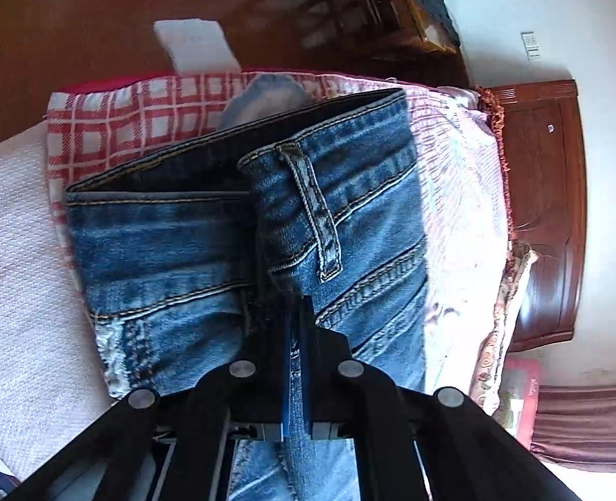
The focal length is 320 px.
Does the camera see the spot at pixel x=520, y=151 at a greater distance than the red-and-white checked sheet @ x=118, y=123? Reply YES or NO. YES
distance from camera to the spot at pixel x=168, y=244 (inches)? The z-distance from the camera to the spot at pixel x=168, y=244 is 4.9 inches.
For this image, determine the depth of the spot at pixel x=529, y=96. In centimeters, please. The camera is separated from the spot at pixel x=529, y=96 by 127.2 centimeters.
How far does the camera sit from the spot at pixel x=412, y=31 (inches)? The spot at pixel x=412, y=31 sits 26.6 inches from the camera.
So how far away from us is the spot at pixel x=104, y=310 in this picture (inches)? The z-distance from the camera to the spot at pixel x=104, y=310 is 4.2 inches.
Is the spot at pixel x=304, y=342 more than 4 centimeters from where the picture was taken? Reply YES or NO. YES
